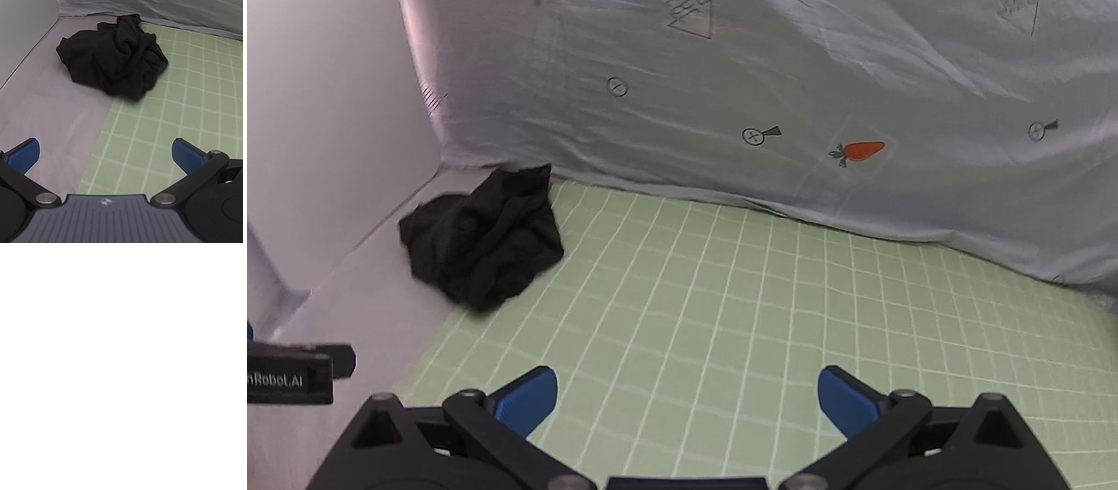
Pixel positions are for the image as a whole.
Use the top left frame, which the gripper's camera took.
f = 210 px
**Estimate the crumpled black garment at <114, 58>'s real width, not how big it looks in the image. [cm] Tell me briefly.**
Maybe 20.1 centimetres.

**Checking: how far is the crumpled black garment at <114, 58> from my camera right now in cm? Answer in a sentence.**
I'd say 38.6 centimetres.

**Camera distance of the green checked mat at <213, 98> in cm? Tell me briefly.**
Estimated at 38.5 centimetres.

